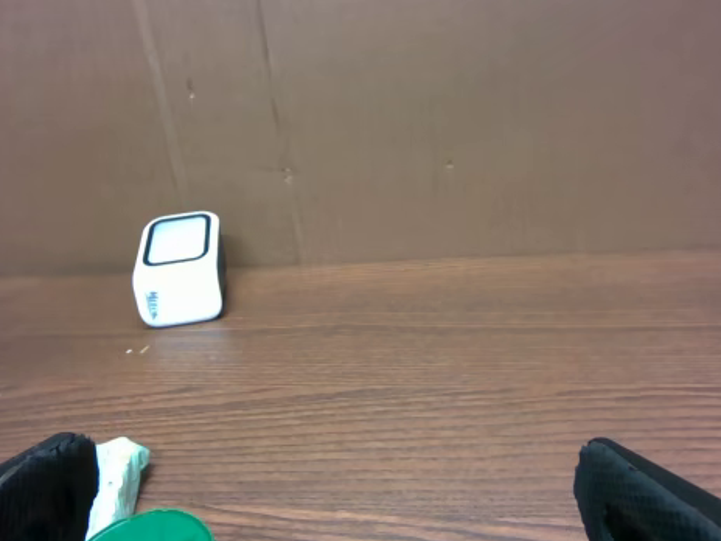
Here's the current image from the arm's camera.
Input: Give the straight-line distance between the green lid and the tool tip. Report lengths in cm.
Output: 14.8 centimeters
